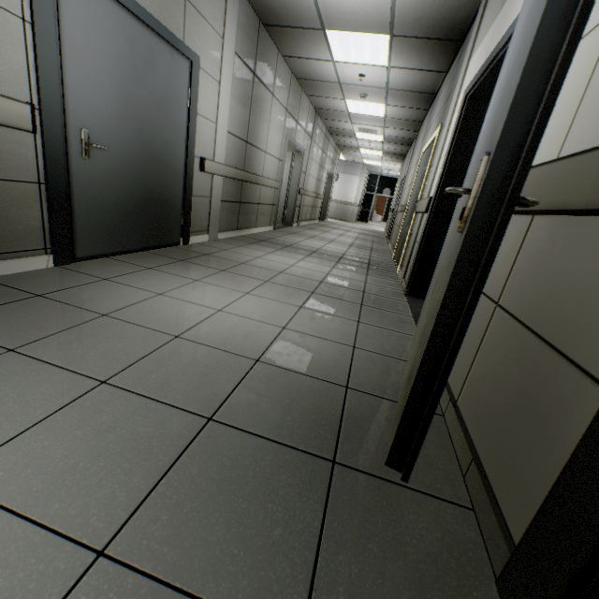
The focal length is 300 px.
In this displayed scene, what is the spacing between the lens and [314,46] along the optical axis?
5035 millimetres

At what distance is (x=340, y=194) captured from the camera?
58.8 feet

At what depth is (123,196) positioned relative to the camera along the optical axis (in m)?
2.92

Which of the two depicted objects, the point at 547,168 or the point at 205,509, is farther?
the point at 547,168

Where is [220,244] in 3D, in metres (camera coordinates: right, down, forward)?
(-1.20, -0.83, 4.54)

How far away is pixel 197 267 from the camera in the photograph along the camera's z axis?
317 centimetres

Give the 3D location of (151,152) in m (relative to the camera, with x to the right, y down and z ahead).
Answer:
(-1.55, -1.54, 3.13)

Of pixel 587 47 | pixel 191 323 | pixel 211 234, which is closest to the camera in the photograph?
pixel 587 47

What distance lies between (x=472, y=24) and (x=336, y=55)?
2.23 meters

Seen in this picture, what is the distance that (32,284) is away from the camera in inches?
80.5

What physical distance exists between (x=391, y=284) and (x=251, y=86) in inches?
154

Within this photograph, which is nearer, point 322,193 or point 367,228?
point 322,193

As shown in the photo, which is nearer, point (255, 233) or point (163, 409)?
point (163, 409)

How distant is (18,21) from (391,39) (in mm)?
4580

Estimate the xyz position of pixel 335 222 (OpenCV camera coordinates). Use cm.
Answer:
(190, -406, 1577)

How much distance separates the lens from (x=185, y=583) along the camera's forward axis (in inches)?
27.2

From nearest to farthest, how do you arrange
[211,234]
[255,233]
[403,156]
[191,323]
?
[191,323]
[211,234]
[255,233]
[403,156]

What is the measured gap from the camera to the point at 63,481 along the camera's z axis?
2.81 feet

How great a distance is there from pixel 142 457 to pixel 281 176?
7061mm

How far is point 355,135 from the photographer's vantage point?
1070 cm

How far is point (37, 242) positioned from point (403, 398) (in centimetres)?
279

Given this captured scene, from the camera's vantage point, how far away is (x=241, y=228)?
19.0ft

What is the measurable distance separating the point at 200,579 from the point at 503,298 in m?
1.35
